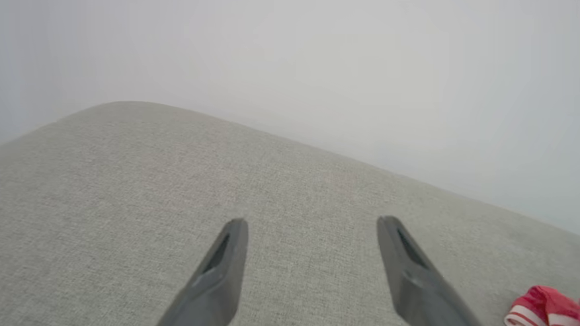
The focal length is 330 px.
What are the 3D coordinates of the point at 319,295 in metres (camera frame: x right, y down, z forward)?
(0.021, 0.093, 0.225)

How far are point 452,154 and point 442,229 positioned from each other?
308mm

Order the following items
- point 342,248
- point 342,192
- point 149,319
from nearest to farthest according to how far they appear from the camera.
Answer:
point 149,319
point 342,248
point 342,192

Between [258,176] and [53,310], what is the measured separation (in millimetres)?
198

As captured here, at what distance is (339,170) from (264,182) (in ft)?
0.354

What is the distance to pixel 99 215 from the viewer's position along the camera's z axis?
25.5 centimetres

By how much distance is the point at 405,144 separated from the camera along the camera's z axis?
591 millimetres

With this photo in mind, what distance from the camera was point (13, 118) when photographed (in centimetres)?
70.1

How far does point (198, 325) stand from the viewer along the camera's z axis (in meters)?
0.068

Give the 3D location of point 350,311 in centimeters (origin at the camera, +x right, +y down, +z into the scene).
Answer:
(4.2, 10.3, 21.8)

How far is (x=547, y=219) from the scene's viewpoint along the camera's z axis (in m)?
0.610

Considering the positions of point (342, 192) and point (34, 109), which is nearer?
point (342, 192)

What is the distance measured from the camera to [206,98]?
2.015 feet

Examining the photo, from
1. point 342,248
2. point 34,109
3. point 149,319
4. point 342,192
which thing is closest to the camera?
point 149,319

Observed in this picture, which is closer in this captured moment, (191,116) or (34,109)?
(191,116)

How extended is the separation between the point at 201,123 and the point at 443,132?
0.413 meters

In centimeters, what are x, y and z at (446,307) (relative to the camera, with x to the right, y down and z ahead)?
(3.3, 3.0, 6.5)

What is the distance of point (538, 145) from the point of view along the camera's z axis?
55.4cm

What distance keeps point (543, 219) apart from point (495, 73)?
33.2 cm

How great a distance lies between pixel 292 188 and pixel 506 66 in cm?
42.9

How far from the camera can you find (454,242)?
31.2 cm

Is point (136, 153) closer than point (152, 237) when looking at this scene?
No

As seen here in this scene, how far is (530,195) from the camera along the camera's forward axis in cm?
59.5
